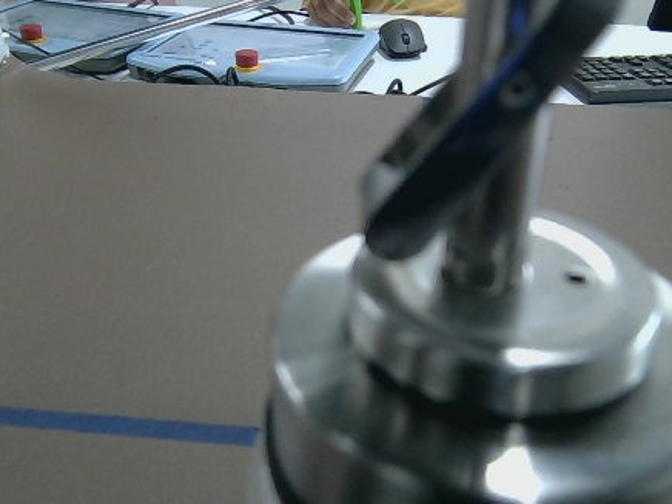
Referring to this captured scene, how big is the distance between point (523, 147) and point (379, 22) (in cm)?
110.8

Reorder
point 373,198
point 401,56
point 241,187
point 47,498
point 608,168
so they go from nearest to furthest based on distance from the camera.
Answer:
point 373,198, point 47,498, point 241,187, point 608,168, point 401,56

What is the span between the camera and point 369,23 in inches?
45.75

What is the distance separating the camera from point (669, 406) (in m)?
0.141

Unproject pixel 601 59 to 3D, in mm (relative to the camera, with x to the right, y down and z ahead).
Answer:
(369, -267, 995)

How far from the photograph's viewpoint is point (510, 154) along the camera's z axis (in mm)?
131

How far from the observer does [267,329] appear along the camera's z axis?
34.3 cm

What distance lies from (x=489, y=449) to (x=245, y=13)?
3.689 ft

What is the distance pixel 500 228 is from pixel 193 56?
0.863 meters

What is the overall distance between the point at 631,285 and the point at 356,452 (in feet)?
0.218

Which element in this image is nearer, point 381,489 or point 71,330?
point 381,489

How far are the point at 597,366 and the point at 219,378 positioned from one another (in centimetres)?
20.9

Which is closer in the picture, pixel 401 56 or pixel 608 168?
pixel 608 168

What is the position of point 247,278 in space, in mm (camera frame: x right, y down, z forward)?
(-47, 14, 378)

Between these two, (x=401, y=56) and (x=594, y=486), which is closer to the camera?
(x=594, y=486)

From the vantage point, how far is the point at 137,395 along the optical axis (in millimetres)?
302

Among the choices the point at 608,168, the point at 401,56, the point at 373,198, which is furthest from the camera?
the point at 401,56

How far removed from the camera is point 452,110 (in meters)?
0.131

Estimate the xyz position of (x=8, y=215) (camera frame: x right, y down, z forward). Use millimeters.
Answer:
(-197, -22, 430)

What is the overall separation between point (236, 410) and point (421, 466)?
0.177 metres

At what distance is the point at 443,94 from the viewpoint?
13.5cm

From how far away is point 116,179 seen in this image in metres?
0.473

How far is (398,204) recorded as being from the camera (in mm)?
138
